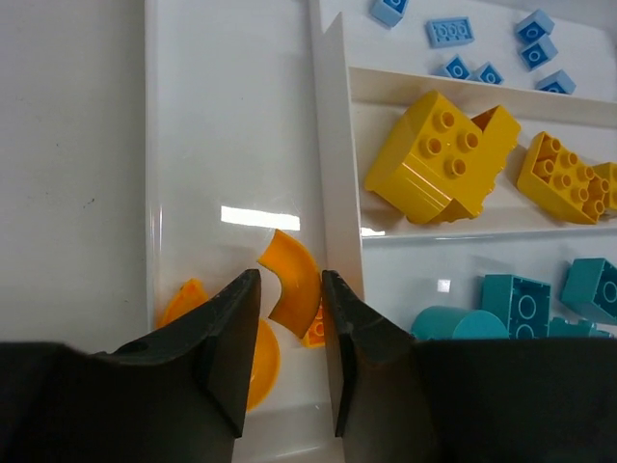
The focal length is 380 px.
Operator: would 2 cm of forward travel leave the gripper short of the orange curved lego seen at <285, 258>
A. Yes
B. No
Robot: B. No
